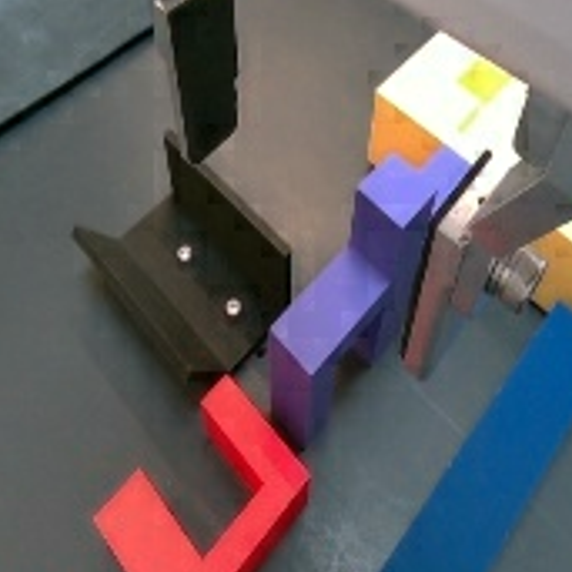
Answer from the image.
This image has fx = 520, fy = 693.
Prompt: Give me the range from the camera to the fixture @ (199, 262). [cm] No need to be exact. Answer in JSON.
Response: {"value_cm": 37}

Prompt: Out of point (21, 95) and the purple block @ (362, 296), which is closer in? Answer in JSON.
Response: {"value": "purple block @ (362, 296)"}

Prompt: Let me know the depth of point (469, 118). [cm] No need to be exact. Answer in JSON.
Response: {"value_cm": 38}

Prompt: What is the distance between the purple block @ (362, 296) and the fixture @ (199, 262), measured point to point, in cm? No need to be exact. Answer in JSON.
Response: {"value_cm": 14}

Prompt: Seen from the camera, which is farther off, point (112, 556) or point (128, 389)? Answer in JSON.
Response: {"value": "point (128, 389)"}

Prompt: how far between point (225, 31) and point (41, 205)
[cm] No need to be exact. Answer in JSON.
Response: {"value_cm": 29}

